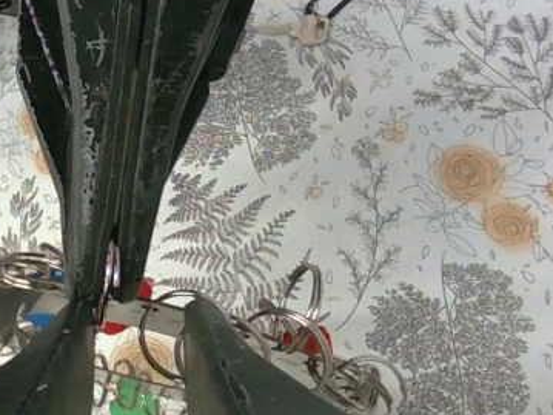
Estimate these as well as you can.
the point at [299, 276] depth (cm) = 42.8
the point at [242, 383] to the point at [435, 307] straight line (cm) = 33.8
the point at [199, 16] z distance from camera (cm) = 13.6
